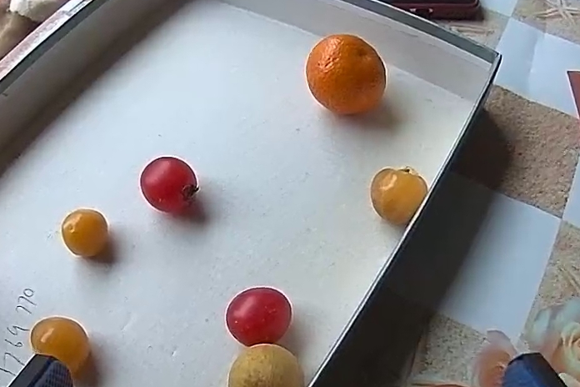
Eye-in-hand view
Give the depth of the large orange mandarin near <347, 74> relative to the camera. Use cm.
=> Approx. 22.0 cm.
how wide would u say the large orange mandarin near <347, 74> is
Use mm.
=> Approx. 36 mm.
